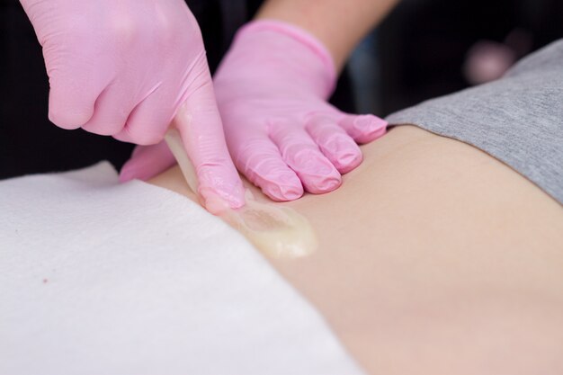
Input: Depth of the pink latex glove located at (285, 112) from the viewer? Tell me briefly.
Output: The camera is separated from the pink latex glove located at (285, 112) by 71.5 centimetres.
